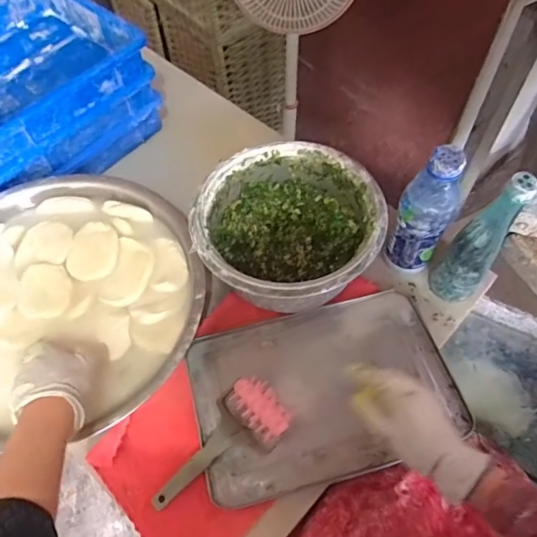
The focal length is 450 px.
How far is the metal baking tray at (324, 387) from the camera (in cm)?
59.4
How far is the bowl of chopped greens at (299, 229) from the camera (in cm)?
62.6
